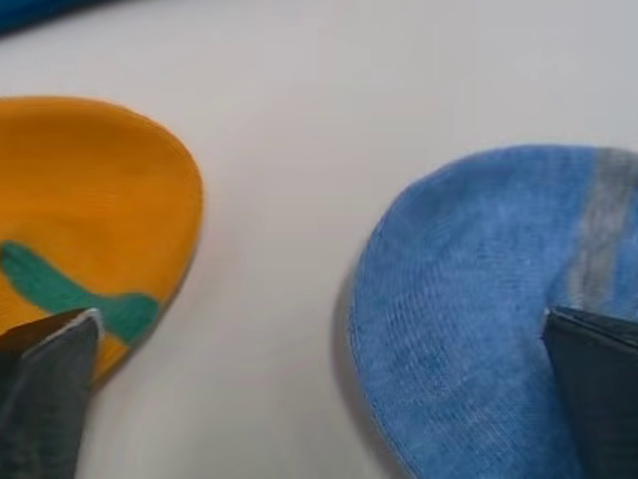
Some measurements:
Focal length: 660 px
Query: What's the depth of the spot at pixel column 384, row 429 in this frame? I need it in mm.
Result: ~102mm
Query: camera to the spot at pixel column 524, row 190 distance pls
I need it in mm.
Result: ~124mm
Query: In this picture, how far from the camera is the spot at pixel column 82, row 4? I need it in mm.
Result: ~205mm
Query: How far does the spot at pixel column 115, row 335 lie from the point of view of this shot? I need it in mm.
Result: ~111mm
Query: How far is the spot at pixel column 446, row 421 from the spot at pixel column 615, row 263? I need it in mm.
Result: ~41mm
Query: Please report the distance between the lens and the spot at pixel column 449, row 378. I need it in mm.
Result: ~106mm
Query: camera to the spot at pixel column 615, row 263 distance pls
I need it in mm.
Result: ~116mm
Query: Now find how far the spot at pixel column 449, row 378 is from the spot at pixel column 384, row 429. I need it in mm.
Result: ~14mm
